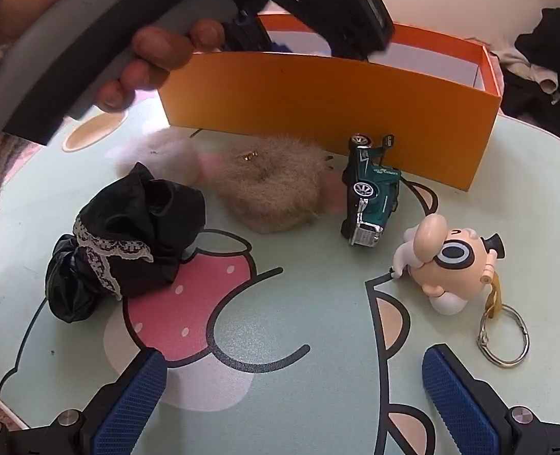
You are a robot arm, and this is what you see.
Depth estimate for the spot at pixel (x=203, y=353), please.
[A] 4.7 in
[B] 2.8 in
A
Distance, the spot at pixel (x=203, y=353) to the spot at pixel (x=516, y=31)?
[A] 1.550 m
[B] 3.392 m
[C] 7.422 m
A
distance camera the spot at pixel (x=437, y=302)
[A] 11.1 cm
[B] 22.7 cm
A
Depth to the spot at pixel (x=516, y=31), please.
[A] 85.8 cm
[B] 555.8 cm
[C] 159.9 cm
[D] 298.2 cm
A
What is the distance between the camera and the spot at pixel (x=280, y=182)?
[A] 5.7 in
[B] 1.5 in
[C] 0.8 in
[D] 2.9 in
A
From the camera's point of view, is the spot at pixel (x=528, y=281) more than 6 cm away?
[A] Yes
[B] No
A
